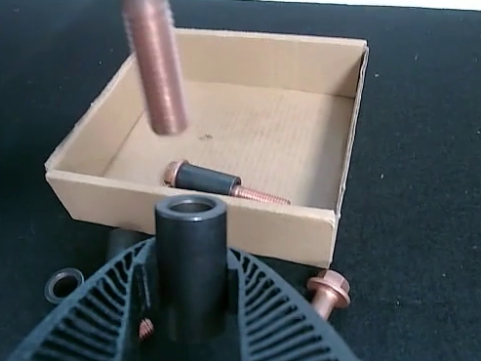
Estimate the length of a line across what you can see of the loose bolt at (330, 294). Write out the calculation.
Actual size ≈ 1.8 cm
Edge pixels: (318, 275), (339, 308)
Size in the image = √((339 − 318)² + (308 − 275)²) = 39 px
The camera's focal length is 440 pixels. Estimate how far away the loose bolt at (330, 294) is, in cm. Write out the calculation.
Distance from the camera = focal length × actual size ÷ size in the image = 440 × 1.8 ÷ 39 = 20.3 cm
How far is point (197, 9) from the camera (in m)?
0.425
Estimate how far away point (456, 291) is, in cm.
20.7
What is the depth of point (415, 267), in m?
0.219
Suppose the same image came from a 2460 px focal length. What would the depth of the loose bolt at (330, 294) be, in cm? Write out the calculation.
Distance from the camera = focal length × actual size ÷ size in the image = 2460 × 1.8 ÷ 39 = 113.5 cm
